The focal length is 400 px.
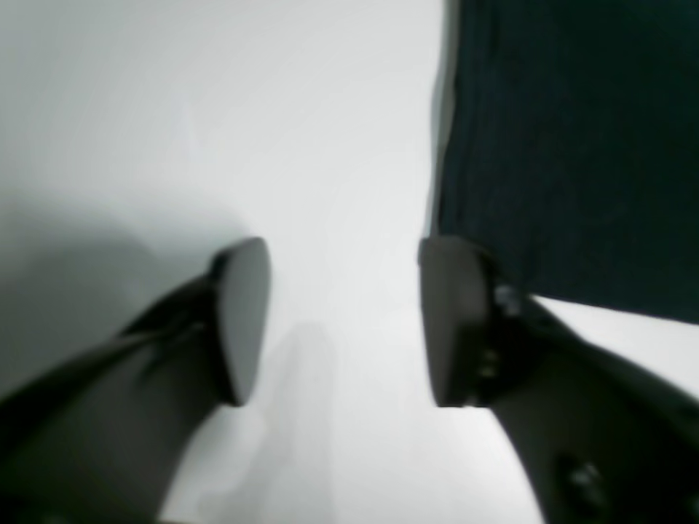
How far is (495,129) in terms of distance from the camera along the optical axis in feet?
0.69

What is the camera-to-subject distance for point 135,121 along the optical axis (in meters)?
0.19

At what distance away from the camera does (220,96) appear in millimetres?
200

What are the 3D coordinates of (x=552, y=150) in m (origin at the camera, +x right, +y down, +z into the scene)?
(0.108, -0.059, 0.209)

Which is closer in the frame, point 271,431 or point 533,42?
point 271,431

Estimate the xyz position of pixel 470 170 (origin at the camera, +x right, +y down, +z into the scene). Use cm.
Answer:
(6.2, -4.6, 20.2)

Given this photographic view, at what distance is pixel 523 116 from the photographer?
0.21 m

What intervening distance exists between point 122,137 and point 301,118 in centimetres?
8.6

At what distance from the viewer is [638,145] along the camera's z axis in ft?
0.71

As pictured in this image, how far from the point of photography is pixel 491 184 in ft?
0.66

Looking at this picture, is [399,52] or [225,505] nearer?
[225,505]

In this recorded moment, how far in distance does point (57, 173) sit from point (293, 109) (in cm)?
11.4

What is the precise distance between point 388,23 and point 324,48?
4.0cm

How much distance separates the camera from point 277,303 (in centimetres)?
17.6

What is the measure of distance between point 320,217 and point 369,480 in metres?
0.12

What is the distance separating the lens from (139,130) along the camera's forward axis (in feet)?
0.63

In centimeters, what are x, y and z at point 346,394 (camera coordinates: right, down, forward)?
(-0.1, 5.7, 17.0)

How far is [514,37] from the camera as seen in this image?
0.22 m

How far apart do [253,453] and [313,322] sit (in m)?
0.06

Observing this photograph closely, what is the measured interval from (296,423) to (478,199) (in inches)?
5.35
